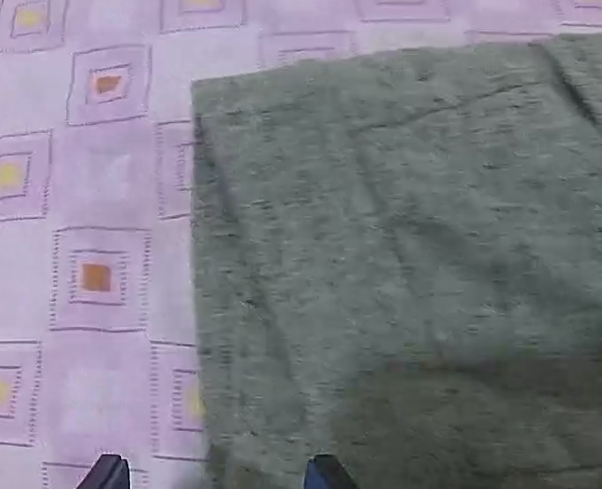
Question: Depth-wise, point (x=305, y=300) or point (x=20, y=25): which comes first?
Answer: point (x=305, y=300)

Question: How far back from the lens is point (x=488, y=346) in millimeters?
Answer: 168

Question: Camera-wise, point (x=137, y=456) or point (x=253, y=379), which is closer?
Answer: point (x=253, y=379)

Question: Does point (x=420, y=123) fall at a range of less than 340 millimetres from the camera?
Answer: yep

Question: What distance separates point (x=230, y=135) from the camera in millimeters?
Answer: 199

